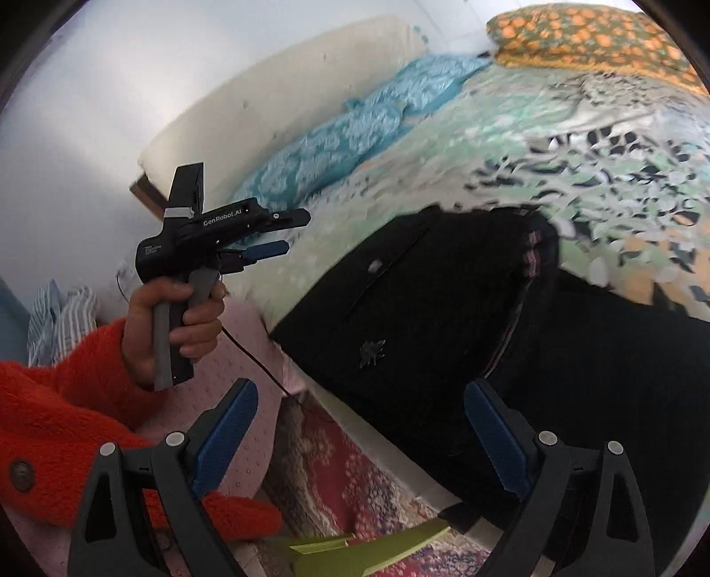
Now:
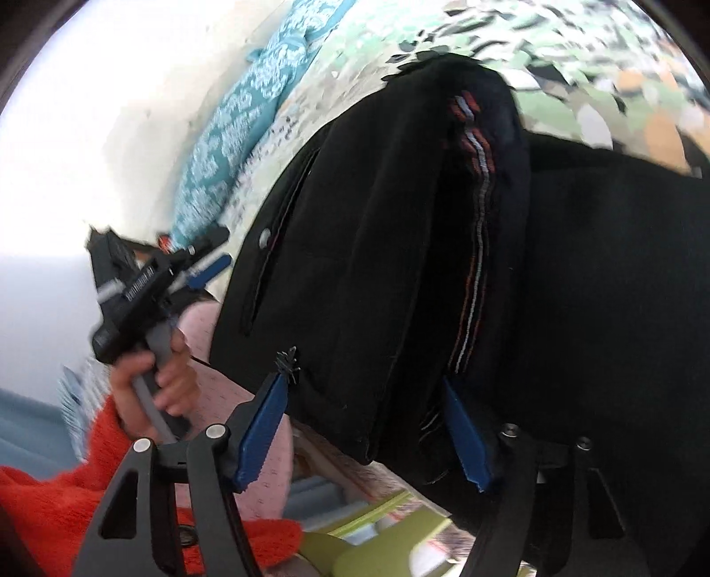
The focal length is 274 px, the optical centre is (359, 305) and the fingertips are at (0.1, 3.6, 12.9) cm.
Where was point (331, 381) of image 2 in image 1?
[397, 372]
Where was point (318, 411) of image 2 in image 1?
[375, 392]
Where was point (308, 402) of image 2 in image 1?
[368, 385]
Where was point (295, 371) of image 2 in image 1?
[378, 357]
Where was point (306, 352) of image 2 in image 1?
[388, 348]
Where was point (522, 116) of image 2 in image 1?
[559, 255]
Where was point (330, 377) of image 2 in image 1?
[398, 370]
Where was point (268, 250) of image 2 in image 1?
[376, 274]
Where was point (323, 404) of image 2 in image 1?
[383, 387]
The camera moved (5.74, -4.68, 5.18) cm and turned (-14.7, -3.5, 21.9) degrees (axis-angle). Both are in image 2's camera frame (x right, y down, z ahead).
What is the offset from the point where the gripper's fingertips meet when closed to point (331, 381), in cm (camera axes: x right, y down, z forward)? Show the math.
In image 1: (397, 372)
Lens distortion: small
Without the rotation = (397, 372) rotated by (14.7, 3.5, -21.9) degrees = (422, 281)
Disparity in y = 281 − 381 = -100 px
Pixels from centre = 281 − 305 = -24 px
Depth = (focal length × move down − pixels from centre × move ahead) ÷ disparity = (274 × (-4.68) − (-24) × 5.18) ÷ (-100) = (-1282.32 − (-124.32)) ÷ (-100) = -1158 ÷ (-100) = 11.6 cm
Right of the camera = (x − centre x) × depth ÷ focal length = (331 − 359) × 11.6 ÷ 274 = -1.2 cm
Down from the camera = (y − centre y) × depth ÷ focal length = (381 − 305) × 11.6 ÷ 274 = 3.2 cm
From the fingertips = (right, down, depth) − fingertips = (-1.2, 3.2, 11.6) − (0.1, 3.6, 12.9) = (-1.3, -0.4, -1.3) cm
Between the fingers? yes
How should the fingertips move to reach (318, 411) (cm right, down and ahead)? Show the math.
In image 1: (375, 392)
Lens distortion: small
Without the rotation = (375, 392) rotated by (14.7, 3.5, -21.9) degrees = (408, 306)
Disparity in y = 306 − 411 = -105 px
Pixels from centre = 306 − 305 = 1 px
Depth = (focal length × move down − pixels from centre × move ahead) ÷ disparity = (274 × (-4.68) − 1 × 5.18) ÷ (-105) = (-1282.32 − 5.18) ÷ (-105) = -1287.5 ÷ (-105) = 12.3 cm
Right of the camera ≈ -2.0 cm
Down from the camera ≈ 5.1 cm
From the fingertips = (right, down, depth) − fingertips = (-2.0, 5.1, 12.3) − (0.1, 3.6, 12.9) = (-2.1, 1.5, -0.6) cm
Between the fingers? maybe
